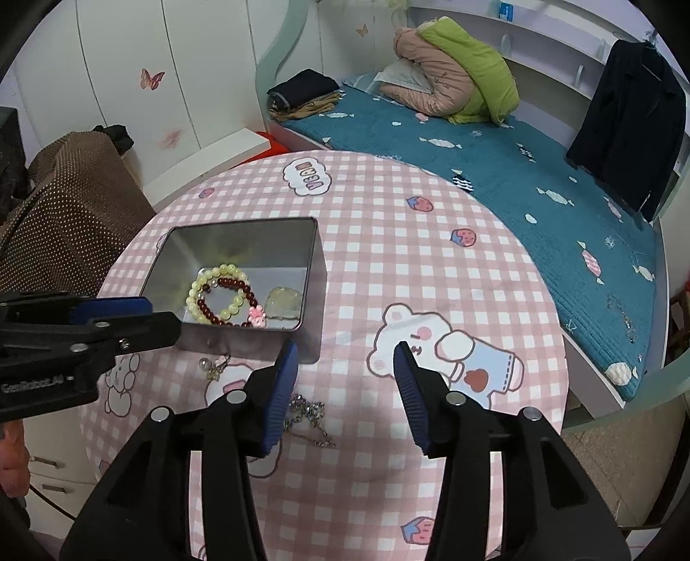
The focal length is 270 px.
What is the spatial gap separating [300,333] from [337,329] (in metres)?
0.07

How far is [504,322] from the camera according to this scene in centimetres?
20.8

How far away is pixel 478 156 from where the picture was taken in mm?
847

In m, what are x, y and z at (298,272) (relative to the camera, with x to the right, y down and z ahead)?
(-0.043, -0.007, 0.250)

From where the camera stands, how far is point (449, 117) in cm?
102.6

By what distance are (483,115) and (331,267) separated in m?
1.31

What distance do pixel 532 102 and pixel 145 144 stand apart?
2071 mm

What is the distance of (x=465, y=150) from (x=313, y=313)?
1.00 m

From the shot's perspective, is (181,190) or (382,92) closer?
(181,190)

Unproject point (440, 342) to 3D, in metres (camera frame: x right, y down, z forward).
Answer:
(0.079, 0.051, 0.205)

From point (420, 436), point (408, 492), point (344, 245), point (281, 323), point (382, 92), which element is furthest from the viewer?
point (382, 92)

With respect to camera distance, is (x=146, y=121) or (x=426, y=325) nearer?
(x=426, y=325)

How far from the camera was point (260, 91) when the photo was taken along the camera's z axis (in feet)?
3.51

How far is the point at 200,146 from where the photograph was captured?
1.10 metres

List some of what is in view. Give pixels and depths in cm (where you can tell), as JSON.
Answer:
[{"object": "silver chain", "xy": [308, 410]}, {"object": "earring", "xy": [214, 367], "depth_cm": 20.2}, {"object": "teal cover", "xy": [475, 143], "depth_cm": 91.5}, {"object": "tin", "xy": [242, 225], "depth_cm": 20.6}, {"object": "round table", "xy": [431, 268], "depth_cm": 24.6}, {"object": "brown dotted chair", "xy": [65, 207]}]

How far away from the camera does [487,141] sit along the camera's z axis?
930mm

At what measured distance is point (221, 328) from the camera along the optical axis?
0.15 meters

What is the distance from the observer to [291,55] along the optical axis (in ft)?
3.32
